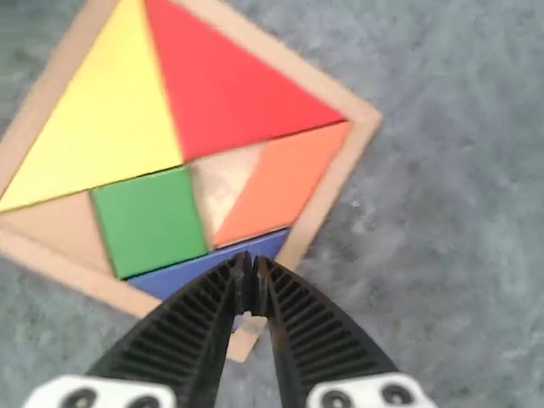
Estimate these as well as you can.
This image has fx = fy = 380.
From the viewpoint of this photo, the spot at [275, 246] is 160 millimeters away.
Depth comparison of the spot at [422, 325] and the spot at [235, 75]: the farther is the spot at [422, 325].
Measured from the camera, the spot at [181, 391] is 76 millimeters away.
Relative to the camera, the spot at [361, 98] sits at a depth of 171 millimeters.
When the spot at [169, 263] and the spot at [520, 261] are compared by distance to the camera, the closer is the spot at [169, 263].
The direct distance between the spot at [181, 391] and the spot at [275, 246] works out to 88 millimeters.
